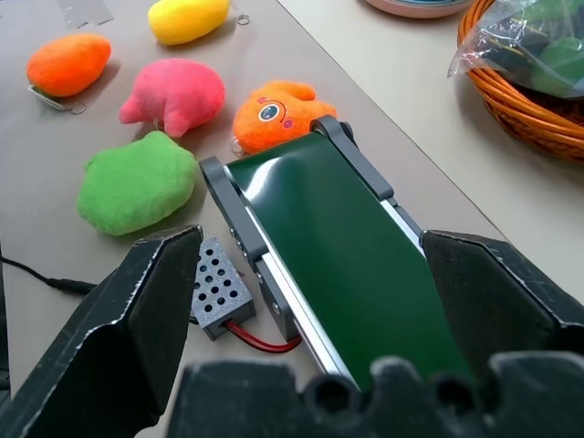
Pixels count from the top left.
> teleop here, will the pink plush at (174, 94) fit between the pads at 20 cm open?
Yes
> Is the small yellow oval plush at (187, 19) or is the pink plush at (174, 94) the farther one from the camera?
The small yellow oval plush
